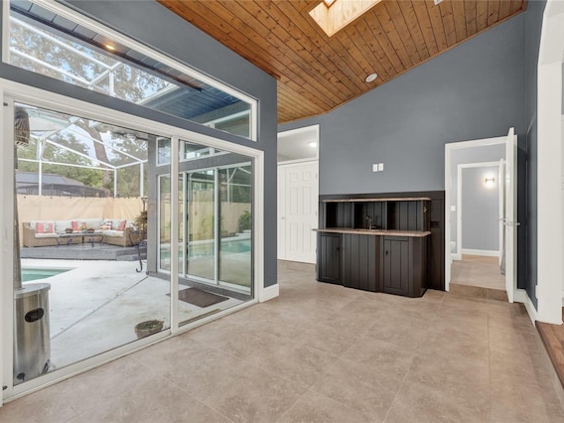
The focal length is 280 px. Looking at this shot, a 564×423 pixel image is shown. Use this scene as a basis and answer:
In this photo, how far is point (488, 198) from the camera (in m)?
6.33

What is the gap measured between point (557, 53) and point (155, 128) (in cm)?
357

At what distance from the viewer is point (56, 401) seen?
70.2 inches

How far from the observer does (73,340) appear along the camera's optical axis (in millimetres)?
2280

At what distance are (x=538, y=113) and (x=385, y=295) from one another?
103 inches

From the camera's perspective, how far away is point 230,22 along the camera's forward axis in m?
2.79

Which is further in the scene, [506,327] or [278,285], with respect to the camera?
[278,285]

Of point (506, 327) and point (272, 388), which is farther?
point (506, 327)

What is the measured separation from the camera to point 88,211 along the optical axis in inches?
91.5

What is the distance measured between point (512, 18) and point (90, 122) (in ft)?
16.4

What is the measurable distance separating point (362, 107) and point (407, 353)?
3.91 m

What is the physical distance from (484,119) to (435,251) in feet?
6.36

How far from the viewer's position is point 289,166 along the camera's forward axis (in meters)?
5.91

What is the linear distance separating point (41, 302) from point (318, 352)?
82.9 inches

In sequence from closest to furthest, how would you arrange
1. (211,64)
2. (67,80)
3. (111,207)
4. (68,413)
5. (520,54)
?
(68,413)
(67,80)
(111,207)
(211,64)
(520,54)

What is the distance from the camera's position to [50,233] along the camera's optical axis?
7.04 ft

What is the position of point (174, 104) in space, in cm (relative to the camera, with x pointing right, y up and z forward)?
(-103, 103, 273)

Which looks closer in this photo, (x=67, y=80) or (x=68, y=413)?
(x=68, y=413)

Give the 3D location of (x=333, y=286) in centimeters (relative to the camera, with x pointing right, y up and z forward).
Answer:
(81, -117, 435)

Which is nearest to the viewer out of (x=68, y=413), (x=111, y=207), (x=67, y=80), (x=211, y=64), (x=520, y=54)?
(x=68, y=413)

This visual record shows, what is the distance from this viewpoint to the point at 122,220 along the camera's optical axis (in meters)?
2.56

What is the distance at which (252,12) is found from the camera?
8.91 ft

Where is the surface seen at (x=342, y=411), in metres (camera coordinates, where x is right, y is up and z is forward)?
(0.35, -1.17, 1.63)
